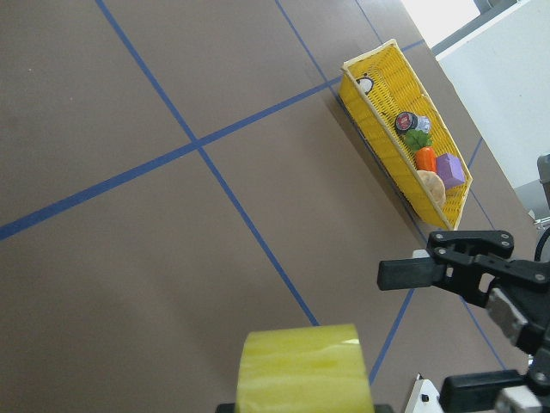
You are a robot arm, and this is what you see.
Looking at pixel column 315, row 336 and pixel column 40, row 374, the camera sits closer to pixel column 315, row 336.
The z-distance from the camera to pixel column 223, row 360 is 41.7 cm.
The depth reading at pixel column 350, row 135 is 77.4 cm.
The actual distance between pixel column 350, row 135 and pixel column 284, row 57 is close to 19.1 cm.
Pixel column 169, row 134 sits 47.9 cm from the camera.
